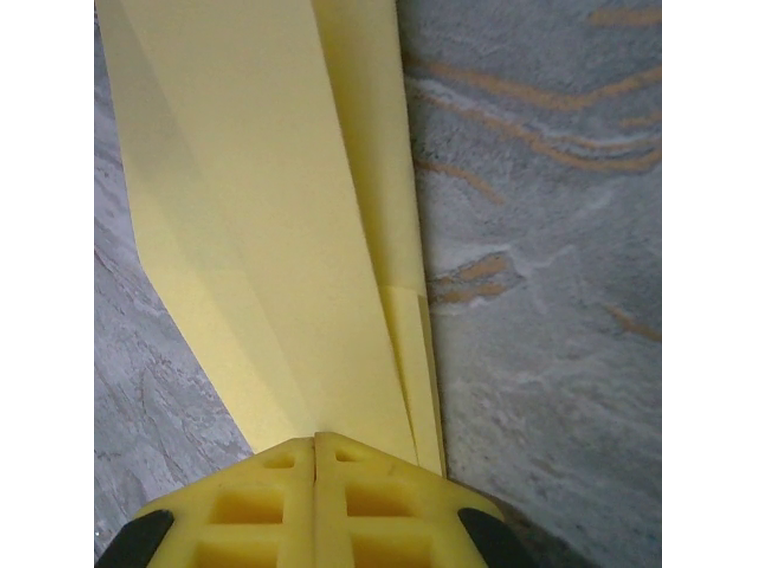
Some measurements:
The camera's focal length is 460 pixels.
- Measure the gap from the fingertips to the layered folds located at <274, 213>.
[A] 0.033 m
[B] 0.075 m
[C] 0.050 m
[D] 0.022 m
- [C]
